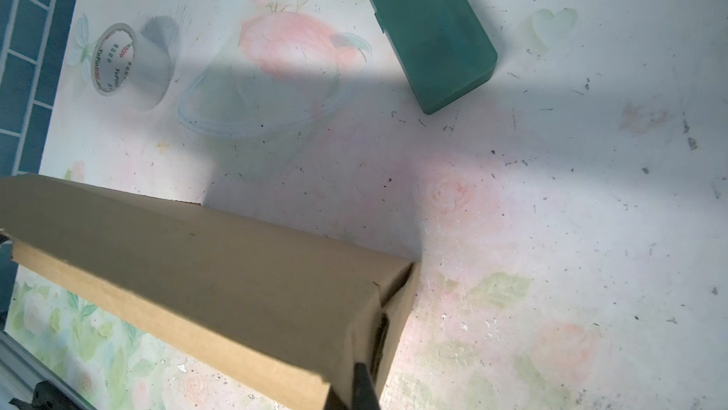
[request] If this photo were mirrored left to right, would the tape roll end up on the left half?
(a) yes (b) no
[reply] b
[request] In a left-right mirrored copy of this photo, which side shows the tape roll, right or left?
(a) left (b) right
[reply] b
